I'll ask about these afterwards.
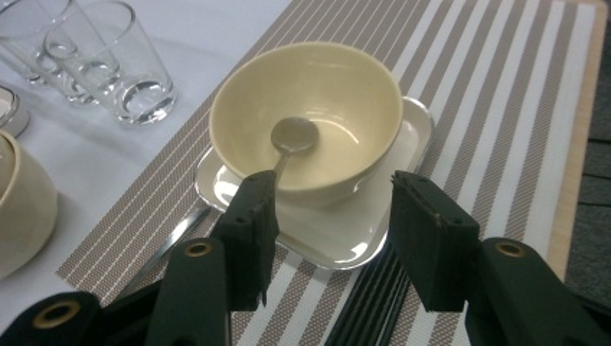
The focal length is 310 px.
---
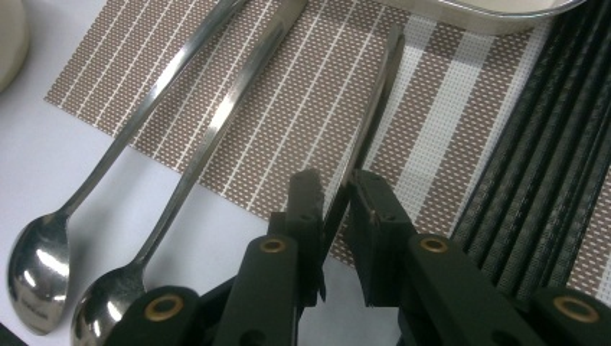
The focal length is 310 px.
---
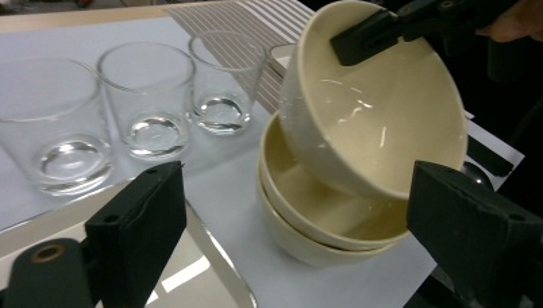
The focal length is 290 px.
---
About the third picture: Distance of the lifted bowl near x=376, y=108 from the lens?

0.215 meters.

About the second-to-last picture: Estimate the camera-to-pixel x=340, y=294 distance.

0.110 meters.

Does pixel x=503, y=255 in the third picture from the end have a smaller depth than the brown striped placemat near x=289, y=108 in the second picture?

Yes.

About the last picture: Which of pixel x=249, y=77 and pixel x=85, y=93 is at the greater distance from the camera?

Pixel x=249, y=77.

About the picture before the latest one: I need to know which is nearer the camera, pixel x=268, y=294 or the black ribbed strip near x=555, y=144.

Pixel x=268, y=294.

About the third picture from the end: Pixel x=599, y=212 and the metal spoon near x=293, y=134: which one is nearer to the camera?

The metal spoon near x=293, y=134.

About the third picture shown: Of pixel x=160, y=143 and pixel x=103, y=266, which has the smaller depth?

Pixel x=103, y=266.

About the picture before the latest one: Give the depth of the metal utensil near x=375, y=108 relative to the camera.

0.122 meters.

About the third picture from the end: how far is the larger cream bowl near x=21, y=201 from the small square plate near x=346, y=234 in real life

0.218 meters.

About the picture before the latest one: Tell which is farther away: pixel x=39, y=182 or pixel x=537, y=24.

Pixel x=39, y=182.

